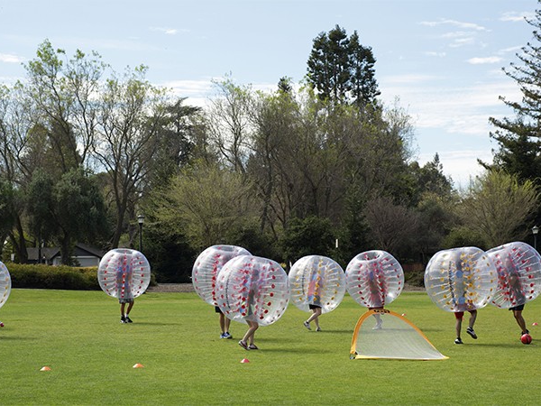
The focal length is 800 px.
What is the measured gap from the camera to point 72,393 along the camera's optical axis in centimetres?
1234

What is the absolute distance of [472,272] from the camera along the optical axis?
1926cm

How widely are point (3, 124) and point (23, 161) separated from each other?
454 centimetres

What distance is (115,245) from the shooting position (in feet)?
213

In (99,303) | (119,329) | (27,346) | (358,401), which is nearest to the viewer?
(358,401)

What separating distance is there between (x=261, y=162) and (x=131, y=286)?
4303 centimetres

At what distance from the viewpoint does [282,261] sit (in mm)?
63261

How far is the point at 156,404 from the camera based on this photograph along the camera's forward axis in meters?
11.6

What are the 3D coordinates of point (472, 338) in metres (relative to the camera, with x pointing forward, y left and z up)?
(20.50, -5.16, -3.47)

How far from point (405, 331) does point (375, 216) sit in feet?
171

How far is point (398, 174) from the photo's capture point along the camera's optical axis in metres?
79.1

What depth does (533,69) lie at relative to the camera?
254 feet

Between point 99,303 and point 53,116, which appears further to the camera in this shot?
point 53,116

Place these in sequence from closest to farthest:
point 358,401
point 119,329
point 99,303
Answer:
1. point 358,401
2. point 119,329
3. point 99,303

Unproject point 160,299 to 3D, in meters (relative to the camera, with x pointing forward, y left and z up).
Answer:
(42.20, 5.79, -5.08)

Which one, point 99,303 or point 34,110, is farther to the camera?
point 34,110

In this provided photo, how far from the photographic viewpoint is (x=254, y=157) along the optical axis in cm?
6724

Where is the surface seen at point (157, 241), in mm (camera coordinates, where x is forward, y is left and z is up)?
(60612, 8593, -2910)

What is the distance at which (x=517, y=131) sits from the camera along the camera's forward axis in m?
72.6

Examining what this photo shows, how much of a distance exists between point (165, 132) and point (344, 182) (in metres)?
16.7

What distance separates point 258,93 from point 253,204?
927cm

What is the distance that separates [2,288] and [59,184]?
4279 cm

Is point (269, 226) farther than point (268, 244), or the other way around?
point (269, 226)
